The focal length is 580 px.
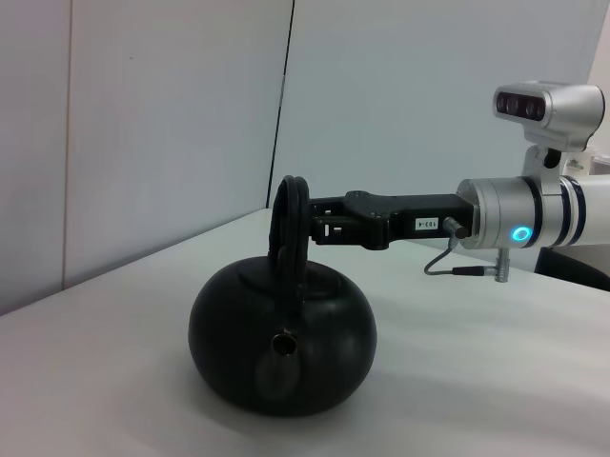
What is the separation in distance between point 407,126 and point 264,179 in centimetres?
23.2

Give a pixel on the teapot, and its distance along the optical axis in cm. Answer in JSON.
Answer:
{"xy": [281, 347], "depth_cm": 36.1}

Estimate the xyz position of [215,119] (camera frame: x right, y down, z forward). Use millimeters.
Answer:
(-103, -139, 725)

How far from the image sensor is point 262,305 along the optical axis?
37.3 centimetres

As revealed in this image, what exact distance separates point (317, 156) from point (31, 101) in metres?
0.483

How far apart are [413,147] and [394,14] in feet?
0.595

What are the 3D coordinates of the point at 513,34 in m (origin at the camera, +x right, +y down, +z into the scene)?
(0.274, -0.251, 0.749)

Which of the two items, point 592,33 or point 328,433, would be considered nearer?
point 328,433

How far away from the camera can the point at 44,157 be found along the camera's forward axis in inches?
19.46

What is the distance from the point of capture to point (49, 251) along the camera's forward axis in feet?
1.737

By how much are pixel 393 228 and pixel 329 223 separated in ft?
0.158

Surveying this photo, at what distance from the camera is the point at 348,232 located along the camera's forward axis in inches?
16.71

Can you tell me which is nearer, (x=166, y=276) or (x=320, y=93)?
(x=166, y=276)

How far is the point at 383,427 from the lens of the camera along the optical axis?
405 mm

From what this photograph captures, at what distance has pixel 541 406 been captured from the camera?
0.462m

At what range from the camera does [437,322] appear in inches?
23.18

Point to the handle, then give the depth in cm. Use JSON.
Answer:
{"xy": [291, 229], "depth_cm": 36.8}

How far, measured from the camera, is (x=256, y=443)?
0.372 metres

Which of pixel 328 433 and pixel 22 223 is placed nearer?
pixel 328 433
